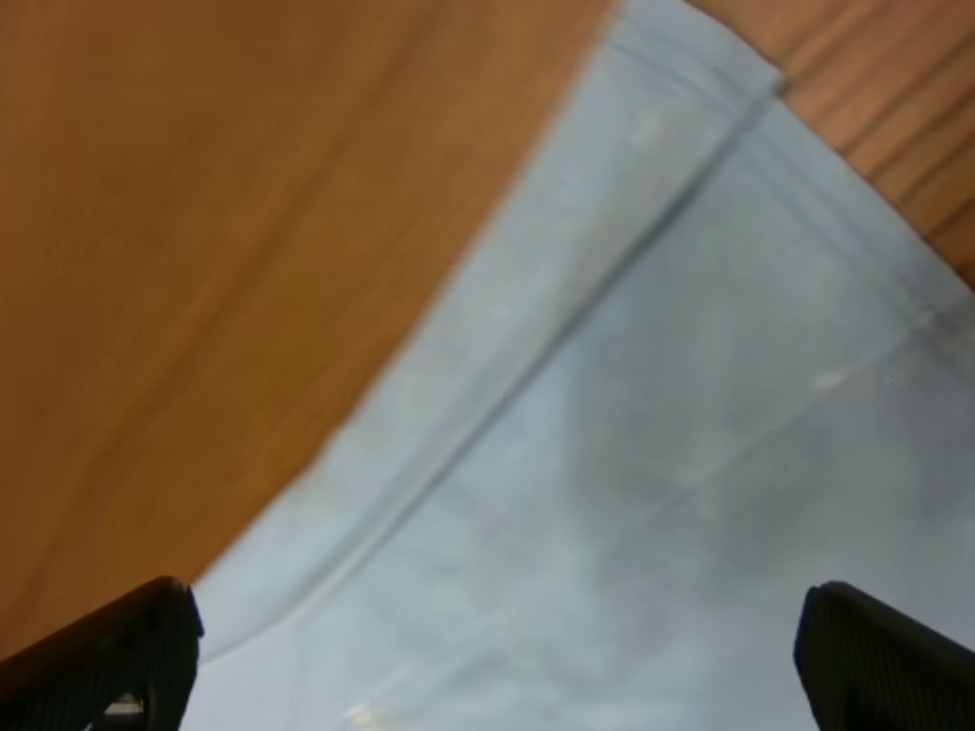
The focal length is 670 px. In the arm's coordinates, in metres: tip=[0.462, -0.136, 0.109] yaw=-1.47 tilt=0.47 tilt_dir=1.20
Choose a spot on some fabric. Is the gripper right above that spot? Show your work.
Fabric: at (547, 547)
Spot straight below the gripper: (656, 416)
Offset right in the image: about -0.032 m
Offset up in the image: about -0.048 m
Image right, in the arm's axes = (cos(yaw), sin(yaw)) = (cos(-1.47), sin(-1.47)) = (0.101, -0.995)
Image up, in the arm's axes = (-sin(yaw), cos(yaw)) = (0.995, 0.101)
Move = offset right * image right + offset up * image up = -0.032 * (0.101, -0.995) + (-0.048) * (0.995, 0.101) = (-0.051, 0.027) m
Goal = tip + move = (0.462, -0.136) + (-0.051, 0.027) = (0.411, -0.109) m
Distance to move = sqrt((-0.051)^2 + 0.027^2) = 0.058 m
Lined up (within 0.02 m)? 0.058 >= 0.02, so no
